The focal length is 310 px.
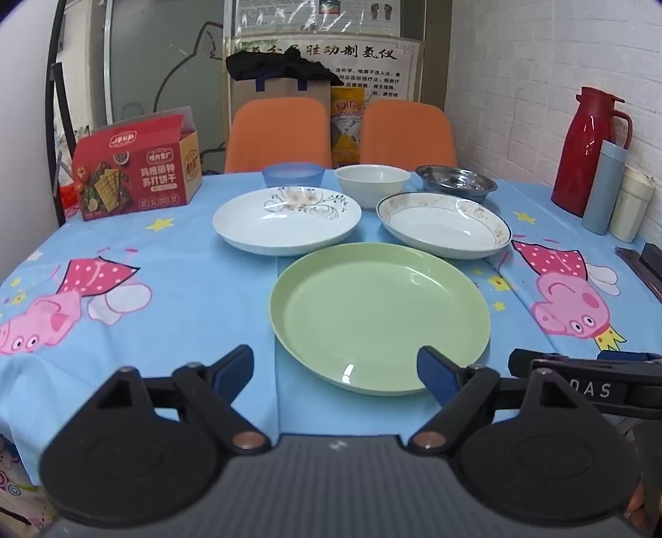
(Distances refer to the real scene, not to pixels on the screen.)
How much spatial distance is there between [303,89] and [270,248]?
1126 millimetres

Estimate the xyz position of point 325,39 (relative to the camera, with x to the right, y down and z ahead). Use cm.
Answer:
(-7.4, -110.5, 113.6)

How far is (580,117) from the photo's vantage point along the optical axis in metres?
0.45

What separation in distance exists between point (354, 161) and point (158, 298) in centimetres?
122.4

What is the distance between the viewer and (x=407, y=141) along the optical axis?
1016mm

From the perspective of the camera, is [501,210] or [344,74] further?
[344,74]

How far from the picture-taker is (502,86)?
0.85 metres

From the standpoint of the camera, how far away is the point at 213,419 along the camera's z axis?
0.07 meters

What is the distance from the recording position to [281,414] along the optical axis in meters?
0.18

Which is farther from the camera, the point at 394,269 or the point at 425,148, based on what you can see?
the point at 425,148

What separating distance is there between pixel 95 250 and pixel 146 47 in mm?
1496

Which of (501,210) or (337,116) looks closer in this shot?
(501,210)

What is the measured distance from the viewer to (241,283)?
0.29 m

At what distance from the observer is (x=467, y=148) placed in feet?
3.89

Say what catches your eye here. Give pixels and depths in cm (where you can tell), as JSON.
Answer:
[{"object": "blue bowl", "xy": [293, 175]}, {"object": "green plate", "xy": [381, 317], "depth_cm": 25.7}, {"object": "gold-rimmed white plate", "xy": [444, 225], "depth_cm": 40.9}, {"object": "white floral plate", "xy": [286, 222], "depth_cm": 40.0}, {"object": "steel bowl", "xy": [454, 182]}, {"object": "white bowl", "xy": [371, 182]}]

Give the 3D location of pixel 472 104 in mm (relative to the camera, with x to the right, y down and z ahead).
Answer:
(561, -731, 1091)

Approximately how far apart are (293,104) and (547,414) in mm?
1077

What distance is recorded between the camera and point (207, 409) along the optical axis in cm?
6.9
